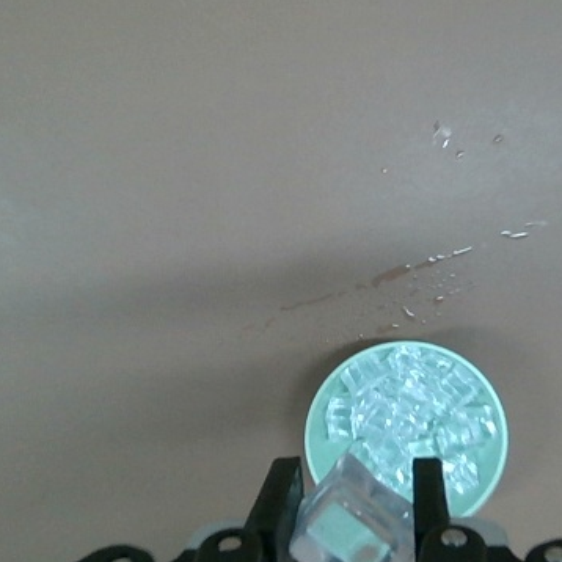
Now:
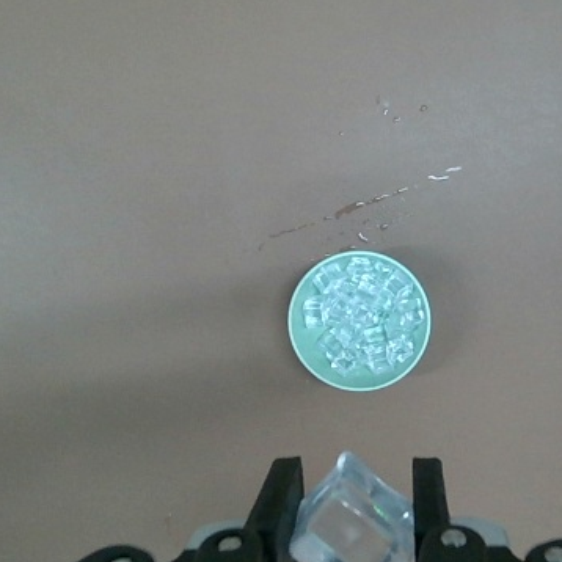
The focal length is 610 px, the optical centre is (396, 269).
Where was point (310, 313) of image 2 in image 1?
[335, 422]
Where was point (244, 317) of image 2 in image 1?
[243, 418]
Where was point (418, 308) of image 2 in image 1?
[486, 419]
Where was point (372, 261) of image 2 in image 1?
[424, 352]
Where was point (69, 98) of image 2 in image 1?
[13, 114]
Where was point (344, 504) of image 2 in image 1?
moved
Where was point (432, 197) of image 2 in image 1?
[506, 260]
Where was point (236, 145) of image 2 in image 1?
[239, 183]
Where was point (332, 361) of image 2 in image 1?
hidden
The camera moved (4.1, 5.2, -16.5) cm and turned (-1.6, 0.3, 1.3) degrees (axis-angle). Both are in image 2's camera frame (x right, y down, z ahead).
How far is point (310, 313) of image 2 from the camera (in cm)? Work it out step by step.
In image 1: (335, 422)
Lens distortion: small
With the camera's turn undone = (335, 422) rotated by (1.6, -0.3, -1.3) degrees = (335, 405)
Parallax in y = 405 - 313 = 92 px
Pixels from centre = 405 - 269 = 136 px
Depth = (focal length × move down - pixels from centre × move ahead) / parallax = (610 × 5.2 - 136 × (-16.5)) / 92 = (3172 - (-2244)) / 92 = 5416 / 92 = 58.9 cm
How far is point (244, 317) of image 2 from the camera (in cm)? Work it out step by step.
In image 1: (243, 418)
Lens distortion: small
With the camera's turn undone = (243, 418) rotated by (1.6, -0.3, -1.3) degrees = (244, 404)
Parallax in y = 404 - 317 = 87 px
Pixels from centre = 404 - 269 = 135 px
Depth = (focal length × move down - pixels from centre × move ahead) / parallax = (610 × 5.2 - 135 × (-16.5)) / 87 = (3172 - (-2227.5)) / 87 = 5399.5 / 87 = 62.1 cm
